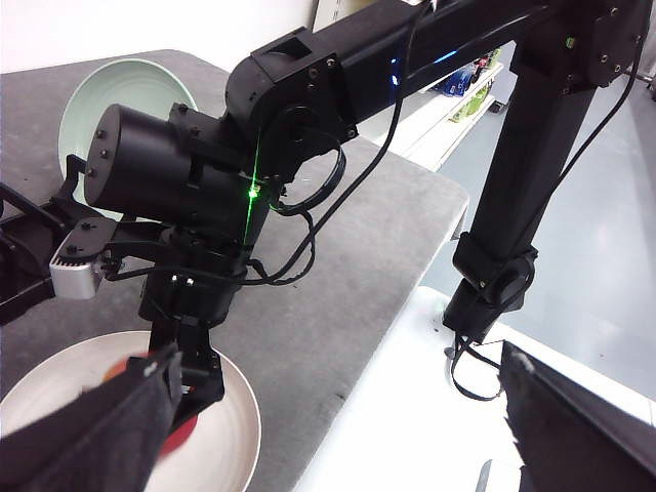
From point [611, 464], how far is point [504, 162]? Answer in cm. about 40.8cm
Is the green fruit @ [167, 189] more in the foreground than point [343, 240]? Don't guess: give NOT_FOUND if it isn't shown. NOT_FOUND
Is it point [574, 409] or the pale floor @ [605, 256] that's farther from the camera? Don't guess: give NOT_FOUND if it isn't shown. the pale floor @ [605, 256]
